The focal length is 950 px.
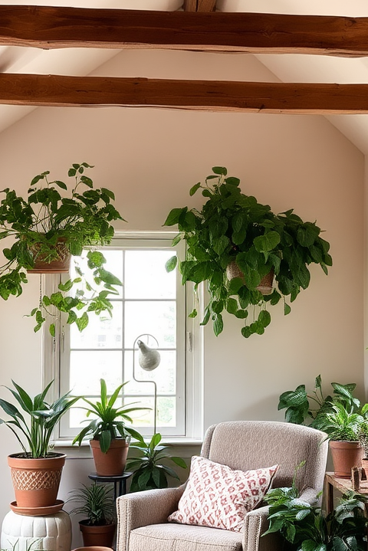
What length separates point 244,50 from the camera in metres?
4.05

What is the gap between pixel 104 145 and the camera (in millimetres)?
5819

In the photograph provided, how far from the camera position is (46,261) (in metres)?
5.15

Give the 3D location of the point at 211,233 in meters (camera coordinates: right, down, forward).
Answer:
(0.16, -0.23, 5.27)

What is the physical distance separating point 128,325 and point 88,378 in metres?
0.41

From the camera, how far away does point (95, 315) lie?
5.78 m

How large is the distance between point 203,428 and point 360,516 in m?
1.57

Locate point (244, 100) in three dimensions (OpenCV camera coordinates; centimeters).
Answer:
(31, -90, 490)

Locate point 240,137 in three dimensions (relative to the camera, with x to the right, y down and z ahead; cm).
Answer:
(35, -85, 587)

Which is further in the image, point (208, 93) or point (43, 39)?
point (208, 93)

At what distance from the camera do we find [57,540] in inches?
197

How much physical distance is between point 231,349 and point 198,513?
124 cm

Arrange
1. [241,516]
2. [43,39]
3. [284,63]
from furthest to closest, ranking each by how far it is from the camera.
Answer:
[284,63]
[241,516]
[43,39]

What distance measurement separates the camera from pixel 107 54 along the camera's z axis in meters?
5.76

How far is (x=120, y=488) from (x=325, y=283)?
1.77 meters

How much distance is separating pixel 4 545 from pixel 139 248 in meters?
1.93

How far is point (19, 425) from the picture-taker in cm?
521

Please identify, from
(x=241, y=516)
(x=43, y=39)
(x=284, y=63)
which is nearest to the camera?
(x=43, y=39)

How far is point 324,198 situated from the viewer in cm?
588

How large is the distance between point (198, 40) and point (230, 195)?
155cm

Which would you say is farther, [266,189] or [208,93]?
[266,189]

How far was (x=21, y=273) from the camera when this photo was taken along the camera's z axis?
17.9 feet
